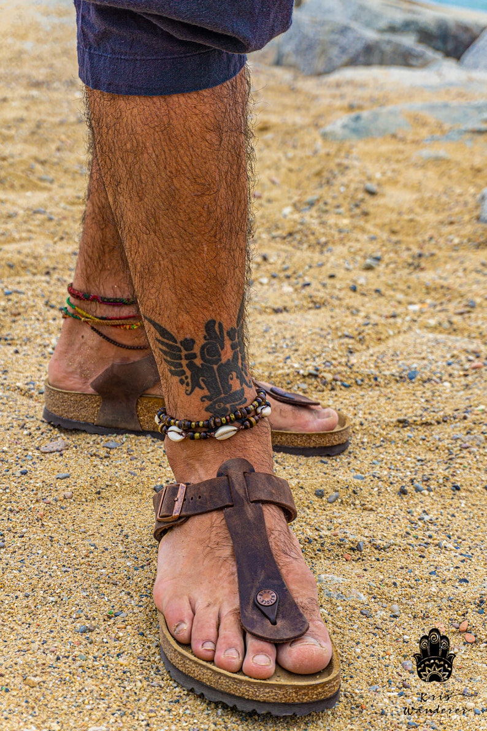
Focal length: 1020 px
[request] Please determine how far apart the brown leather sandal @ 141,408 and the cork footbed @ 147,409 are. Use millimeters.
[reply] About 5 millimetres
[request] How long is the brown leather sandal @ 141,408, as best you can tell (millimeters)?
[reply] About 272 millimetres
